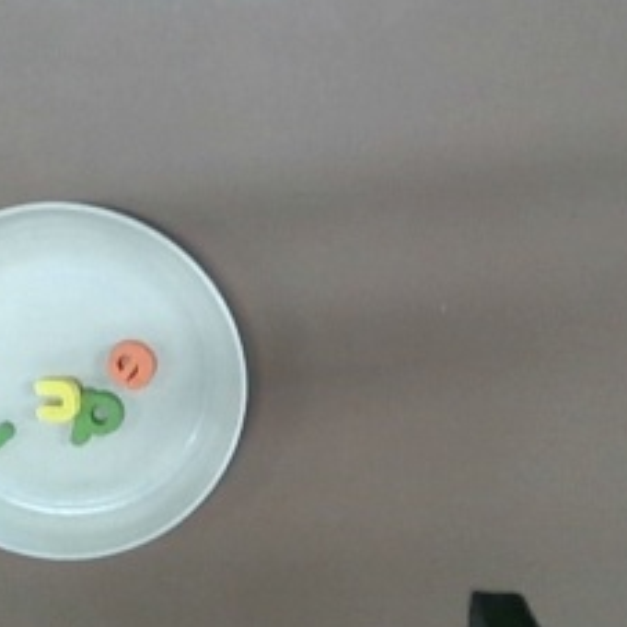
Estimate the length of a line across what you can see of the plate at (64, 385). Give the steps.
Physical span ≈ 19.7 cm
Edge pixels: (26, 554), (95, 208)
Span in the image = sqrt((95 - 26)^2 + (554 - 208)^2) = 353 px
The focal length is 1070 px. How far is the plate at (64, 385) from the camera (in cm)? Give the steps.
Depth = focal length * physical span / span in the image = 1070 * 19.7 / 353 = 59.7 cm
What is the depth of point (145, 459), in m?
0.594
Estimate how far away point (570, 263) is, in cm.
57.8
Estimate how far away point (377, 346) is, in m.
0.588
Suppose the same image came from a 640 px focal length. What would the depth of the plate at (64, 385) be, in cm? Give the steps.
Depth = focal length * physical span / span in the image = 640 * 19.7 / 353 = 35.7 cm
